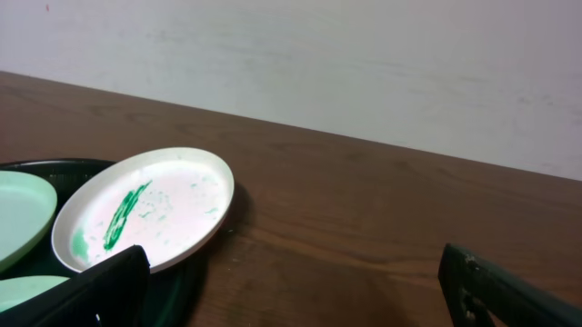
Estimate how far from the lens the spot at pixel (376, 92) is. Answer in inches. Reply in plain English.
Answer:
Looking through the camera, the spot at pixel (376, 92) is about 21.9 in away.
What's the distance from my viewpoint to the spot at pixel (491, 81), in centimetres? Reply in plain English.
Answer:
Along the camera's viewing axis, the spot at pixel (491, 81) is 50.4 cm out.
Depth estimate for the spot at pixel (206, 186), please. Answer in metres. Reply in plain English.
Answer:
The distance between the lens and the spot at pixel (206, 186) is 0.346 m.
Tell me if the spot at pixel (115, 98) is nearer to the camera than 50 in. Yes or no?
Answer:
Yes
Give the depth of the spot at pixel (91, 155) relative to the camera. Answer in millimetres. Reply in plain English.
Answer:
The range from the camera to the spot at pixel (91, 155) is 452 mm.
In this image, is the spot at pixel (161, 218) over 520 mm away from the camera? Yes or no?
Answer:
No
